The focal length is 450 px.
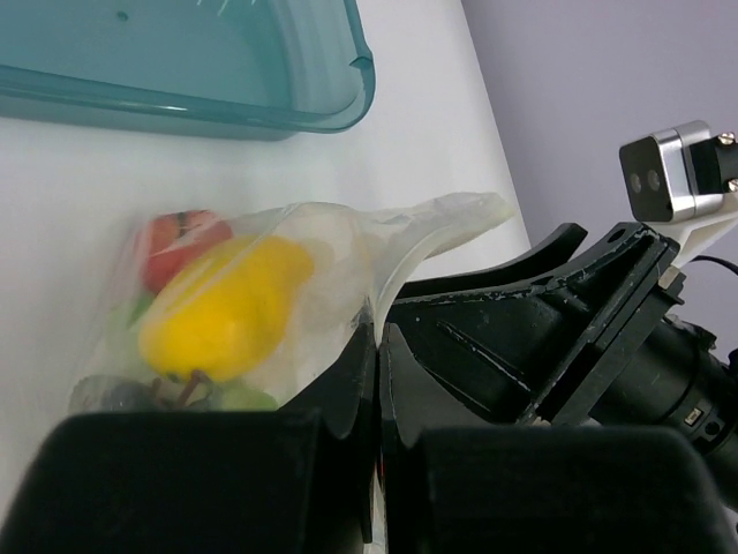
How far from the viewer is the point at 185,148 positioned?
361 millimetres

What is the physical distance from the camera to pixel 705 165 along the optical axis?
0.617 ft

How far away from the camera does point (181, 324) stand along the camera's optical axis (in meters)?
0.244

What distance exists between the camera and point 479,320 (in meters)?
0.181

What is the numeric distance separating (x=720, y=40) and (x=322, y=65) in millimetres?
465

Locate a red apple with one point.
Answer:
(179, 245)

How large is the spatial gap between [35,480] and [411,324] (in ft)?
0.525

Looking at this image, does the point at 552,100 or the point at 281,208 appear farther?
the point at 552,100

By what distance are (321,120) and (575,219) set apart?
45.5 cm

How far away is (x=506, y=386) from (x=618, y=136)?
0.560m

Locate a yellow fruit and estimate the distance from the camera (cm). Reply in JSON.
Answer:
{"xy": [226, 313], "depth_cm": 24.6}

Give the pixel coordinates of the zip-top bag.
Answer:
[336, 248]

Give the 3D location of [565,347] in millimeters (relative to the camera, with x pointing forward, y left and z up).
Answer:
(176, -75, -27)

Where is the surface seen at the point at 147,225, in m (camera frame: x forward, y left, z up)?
(0.328, 0.167, 0.038)

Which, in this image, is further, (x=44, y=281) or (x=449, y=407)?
(x=44, y=281)

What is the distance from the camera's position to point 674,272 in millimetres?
169

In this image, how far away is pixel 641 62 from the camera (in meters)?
0.576

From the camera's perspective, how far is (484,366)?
0.181 m

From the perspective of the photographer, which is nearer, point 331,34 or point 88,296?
point 88,296

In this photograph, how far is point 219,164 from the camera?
0.378m
